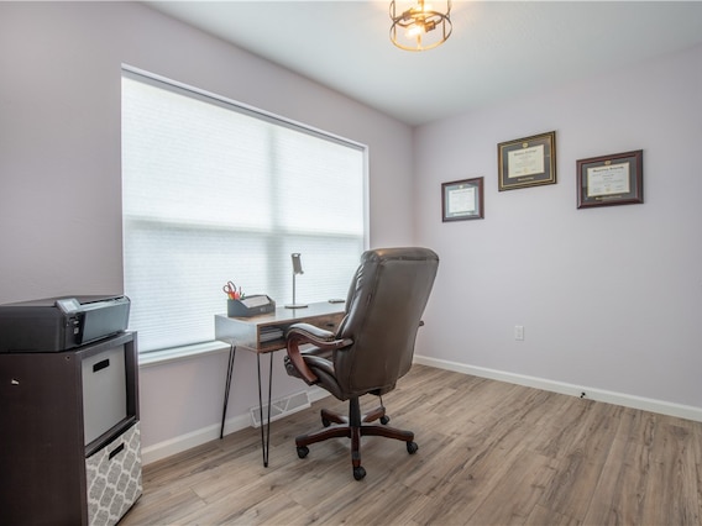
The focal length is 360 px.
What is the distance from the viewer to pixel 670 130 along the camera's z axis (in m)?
2.35

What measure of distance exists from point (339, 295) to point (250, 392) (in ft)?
3.54

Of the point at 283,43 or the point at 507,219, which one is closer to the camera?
the point at 283,43

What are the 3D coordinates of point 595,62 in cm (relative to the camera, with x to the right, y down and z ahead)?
(171, -141, 248)

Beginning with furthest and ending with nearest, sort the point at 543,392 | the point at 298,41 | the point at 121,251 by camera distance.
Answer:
the point at 543,392 → the point at 298,41 → the point at 121,251

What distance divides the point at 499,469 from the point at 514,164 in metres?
2.35

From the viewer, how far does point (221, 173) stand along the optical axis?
94.1 inches

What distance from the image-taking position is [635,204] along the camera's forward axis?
248cm

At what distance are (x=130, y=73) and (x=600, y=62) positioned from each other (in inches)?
118

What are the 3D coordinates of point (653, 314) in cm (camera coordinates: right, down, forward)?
(210, 36, 243)

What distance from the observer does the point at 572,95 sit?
276cm

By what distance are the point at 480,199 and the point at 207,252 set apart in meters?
2.34

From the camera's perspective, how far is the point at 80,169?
179 centimetres

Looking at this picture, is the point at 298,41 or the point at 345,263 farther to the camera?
the point at 345,263

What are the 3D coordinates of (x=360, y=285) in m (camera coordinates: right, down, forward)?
(0.04, 0.10, 1.65)

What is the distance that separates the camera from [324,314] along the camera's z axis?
218 cm

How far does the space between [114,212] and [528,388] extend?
124 inches

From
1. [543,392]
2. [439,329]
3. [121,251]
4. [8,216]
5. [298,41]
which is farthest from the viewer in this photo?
[439,329]

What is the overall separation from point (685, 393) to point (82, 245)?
3.65m

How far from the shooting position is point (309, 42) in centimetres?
232

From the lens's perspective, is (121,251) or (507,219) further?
(507,219)

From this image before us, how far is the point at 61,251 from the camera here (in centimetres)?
173

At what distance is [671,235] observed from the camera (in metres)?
2.35
